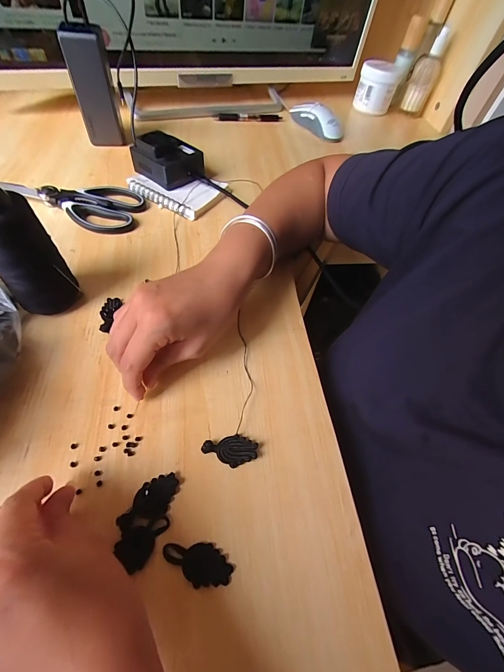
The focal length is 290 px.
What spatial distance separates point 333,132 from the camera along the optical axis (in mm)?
567

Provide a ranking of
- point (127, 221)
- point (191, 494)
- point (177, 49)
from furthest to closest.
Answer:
point (177, 49) > point (127, 221) > point (191, 494)

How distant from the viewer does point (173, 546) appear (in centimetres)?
19.2

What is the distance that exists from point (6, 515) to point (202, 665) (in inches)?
5.40

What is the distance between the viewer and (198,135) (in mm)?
554

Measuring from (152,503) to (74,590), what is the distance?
0.253 ft

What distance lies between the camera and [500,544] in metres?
0.165

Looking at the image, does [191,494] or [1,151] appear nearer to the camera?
[191,494]

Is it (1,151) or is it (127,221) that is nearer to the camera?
(127,221)

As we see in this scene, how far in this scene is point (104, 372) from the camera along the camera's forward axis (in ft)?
0.840

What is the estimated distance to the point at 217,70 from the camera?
57.8 centimetres

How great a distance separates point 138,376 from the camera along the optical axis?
21.4 cm

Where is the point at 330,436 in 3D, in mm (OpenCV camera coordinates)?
(67, 85, 247)

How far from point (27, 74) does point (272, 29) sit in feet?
1.484

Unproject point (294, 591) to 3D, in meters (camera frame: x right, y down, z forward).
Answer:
(0.027, 0.164, 0.187)

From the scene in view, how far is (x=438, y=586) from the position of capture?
0.188 m

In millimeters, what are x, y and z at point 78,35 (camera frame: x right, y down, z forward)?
(-221, -382, 371)

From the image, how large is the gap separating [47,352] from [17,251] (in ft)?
0.286

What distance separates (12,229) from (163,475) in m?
0.214

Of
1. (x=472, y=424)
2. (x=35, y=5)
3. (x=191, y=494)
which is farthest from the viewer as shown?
(x=35, y=5)

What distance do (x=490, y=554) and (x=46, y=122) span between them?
30.28 inches

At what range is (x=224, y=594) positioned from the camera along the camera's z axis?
7.20 inches

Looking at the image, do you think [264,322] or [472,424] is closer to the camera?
[472,424]
